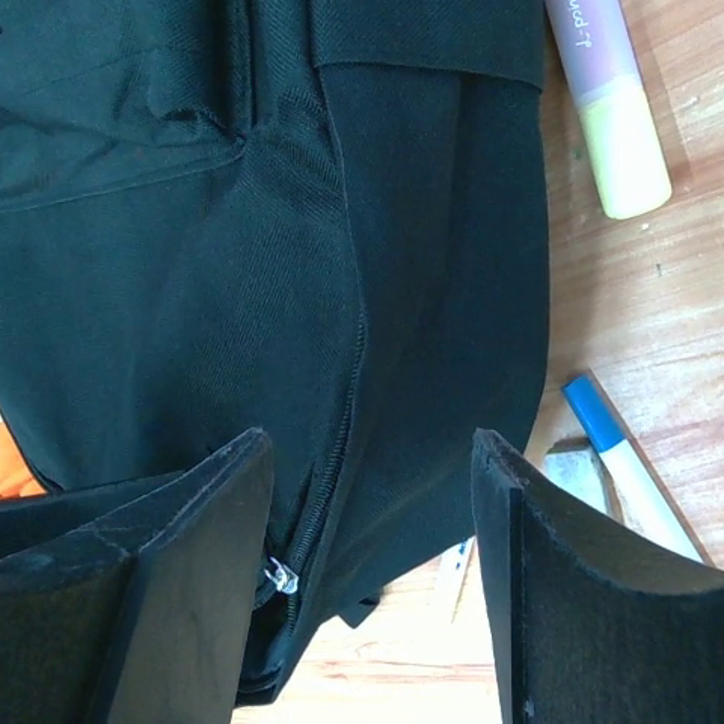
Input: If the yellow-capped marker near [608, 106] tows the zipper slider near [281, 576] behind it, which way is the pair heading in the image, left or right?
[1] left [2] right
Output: [2] right
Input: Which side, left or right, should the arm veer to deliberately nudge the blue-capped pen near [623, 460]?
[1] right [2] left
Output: [1] right
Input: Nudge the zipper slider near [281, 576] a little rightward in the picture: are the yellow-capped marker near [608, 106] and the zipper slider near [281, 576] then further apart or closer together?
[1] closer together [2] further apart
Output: [1] closer together
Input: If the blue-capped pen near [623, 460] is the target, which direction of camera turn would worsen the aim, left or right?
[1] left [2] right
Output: [1] left
